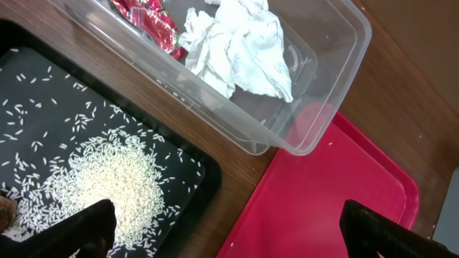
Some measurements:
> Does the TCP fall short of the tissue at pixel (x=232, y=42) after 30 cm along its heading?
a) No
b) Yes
a)
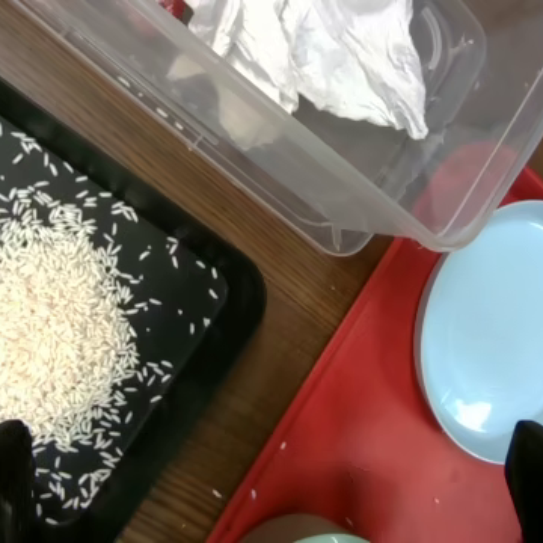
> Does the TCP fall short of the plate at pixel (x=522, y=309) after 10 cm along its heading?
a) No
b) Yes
b)
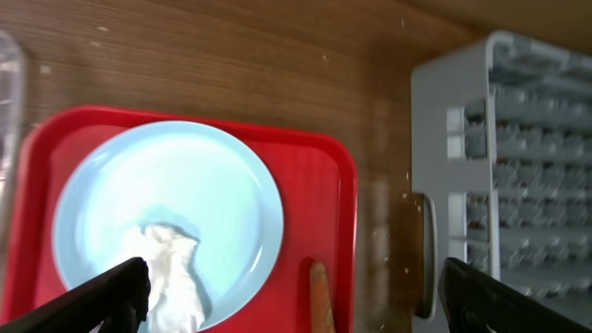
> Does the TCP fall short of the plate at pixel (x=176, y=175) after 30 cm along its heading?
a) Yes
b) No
b)
